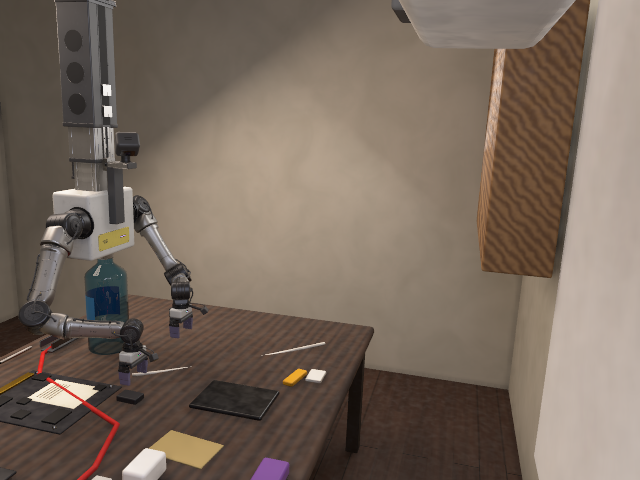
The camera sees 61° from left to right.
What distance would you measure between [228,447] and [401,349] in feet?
7.661

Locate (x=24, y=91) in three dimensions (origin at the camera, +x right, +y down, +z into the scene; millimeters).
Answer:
(-2398, -1205, 4381)

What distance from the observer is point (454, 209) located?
145.38 inches

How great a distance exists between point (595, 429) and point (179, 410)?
1.899 metres

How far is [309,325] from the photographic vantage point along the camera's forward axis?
297.1cm

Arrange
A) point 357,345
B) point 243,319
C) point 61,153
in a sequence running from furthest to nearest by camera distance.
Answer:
point 61,153 > point 243,319 > point 357,345

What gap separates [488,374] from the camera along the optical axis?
12.681 feet

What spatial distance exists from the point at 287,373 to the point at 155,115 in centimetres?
256.7

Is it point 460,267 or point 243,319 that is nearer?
point 243,319

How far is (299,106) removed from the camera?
3.825m

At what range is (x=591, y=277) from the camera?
1.481 feet

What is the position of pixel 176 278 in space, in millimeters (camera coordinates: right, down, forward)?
(-636, 171, 2392)

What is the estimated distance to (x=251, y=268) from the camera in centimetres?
417.8

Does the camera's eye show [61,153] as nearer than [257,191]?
No

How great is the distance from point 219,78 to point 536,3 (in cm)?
395.6

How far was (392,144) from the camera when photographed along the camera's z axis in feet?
12.177

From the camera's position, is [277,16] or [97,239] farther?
[277,16]

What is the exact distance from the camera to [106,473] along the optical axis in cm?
169.4

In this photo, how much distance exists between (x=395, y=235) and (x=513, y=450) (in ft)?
5.090

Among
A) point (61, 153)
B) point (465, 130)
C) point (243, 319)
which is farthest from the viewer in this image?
point (61, 153)

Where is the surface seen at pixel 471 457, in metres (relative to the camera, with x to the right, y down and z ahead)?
(0.855, 1.228, 3.049)

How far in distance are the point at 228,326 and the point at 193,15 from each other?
233.9 cm

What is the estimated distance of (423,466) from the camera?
9.684 feet
